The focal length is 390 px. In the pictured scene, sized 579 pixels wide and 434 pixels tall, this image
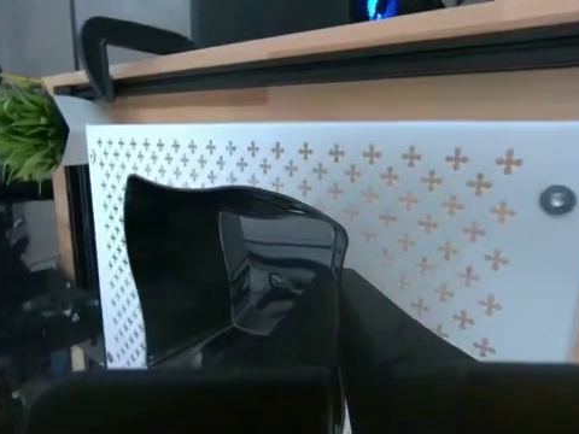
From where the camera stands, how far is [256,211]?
15.0 centimetres

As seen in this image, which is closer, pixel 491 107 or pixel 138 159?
pixel 491 107

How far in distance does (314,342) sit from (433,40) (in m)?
0.245

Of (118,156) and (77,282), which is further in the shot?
(77,282)

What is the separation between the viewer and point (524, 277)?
0.121m

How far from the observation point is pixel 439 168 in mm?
133

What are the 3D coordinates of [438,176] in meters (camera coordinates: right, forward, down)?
(0.052, 0.134, -0.014)

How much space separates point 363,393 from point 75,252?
0.687m

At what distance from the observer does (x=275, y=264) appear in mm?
157

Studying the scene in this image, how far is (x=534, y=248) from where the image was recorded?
117 millimetres

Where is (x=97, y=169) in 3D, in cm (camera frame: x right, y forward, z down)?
(-14.6, 29.9, -3.6)

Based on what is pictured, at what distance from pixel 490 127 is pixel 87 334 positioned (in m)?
0.693

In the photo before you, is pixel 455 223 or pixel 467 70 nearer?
pixel 455 223

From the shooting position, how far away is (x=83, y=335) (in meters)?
0.642

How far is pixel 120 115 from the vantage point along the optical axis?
20.90 inches

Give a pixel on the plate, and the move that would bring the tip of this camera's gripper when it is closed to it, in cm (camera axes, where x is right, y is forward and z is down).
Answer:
(458,229), offset (4.5, 2.3, -1.5)

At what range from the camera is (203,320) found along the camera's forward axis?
0.172 m

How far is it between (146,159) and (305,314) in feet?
0.686
